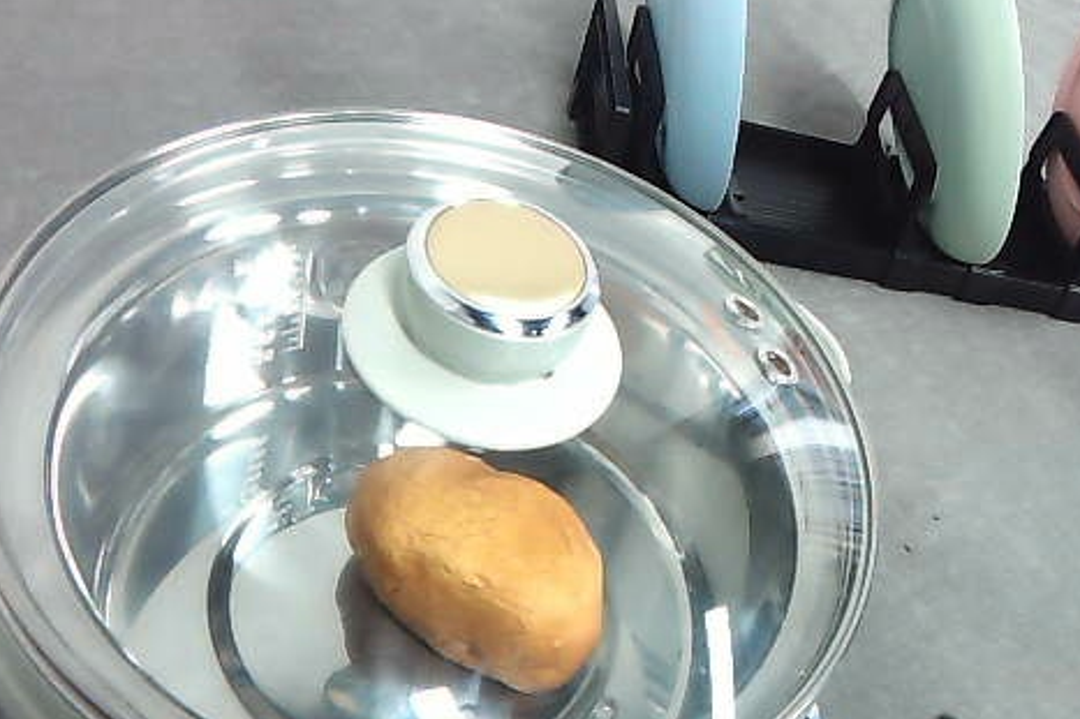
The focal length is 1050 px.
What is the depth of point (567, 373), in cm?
26.3
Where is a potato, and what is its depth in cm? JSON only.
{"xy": [472, 551], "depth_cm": 31.3}
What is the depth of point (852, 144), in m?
0.700
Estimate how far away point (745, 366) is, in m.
0.355
